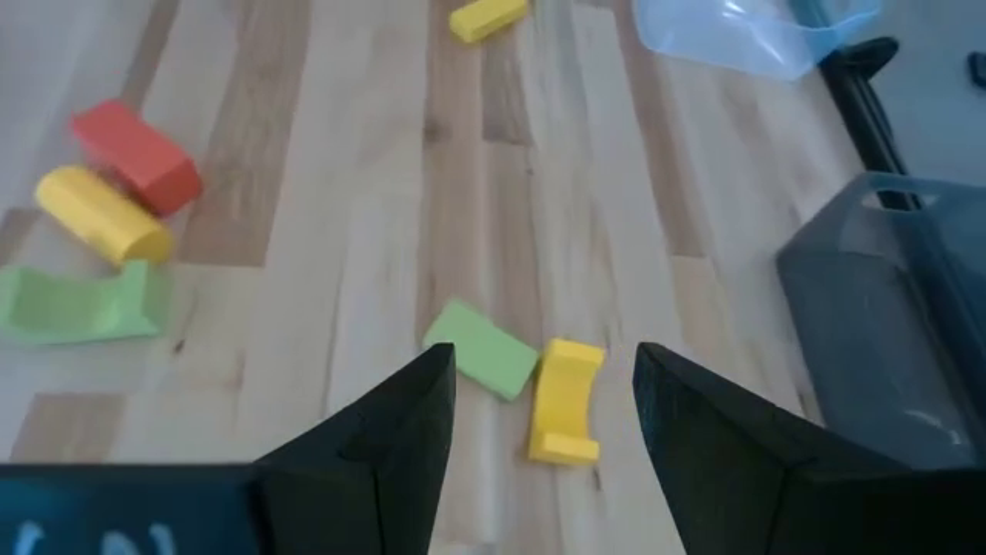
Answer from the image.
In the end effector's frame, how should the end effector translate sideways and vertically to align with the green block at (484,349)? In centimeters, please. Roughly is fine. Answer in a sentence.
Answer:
The gripper should go 2 cm to the left and 8 cm down.
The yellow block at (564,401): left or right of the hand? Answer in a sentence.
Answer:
To center on the yellow block at (564,401), the arm must translate right.
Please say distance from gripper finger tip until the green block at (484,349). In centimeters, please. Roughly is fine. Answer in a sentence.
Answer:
The straight-line distance between the gripper tips and the green block at (484,349) is 17 cm.
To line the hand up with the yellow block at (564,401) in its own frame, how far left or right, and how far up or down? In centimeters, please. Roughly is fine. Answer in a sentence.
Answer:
Move the gripper 2 cm to the right and 10 cm down.
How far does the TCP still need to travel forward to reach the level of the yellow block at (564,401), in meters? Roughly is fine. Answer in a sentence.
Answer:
The fingertips would come level with the yellow block at (564,401) after a forward move of 0.14 m.
